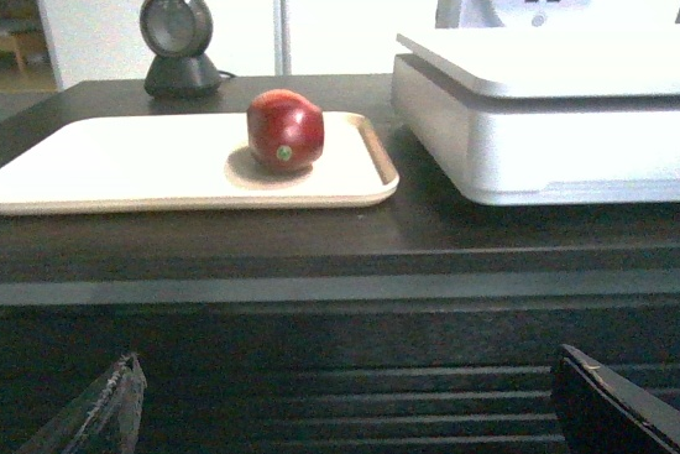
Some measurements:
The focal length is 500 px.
> How far is the beige tray from where the picture was taken in inches? No need to be exact.
Roughly 16 inches.
> Determine whether the beige tray is positioned to the right of the gripper in the frame. Yes or no?
No.
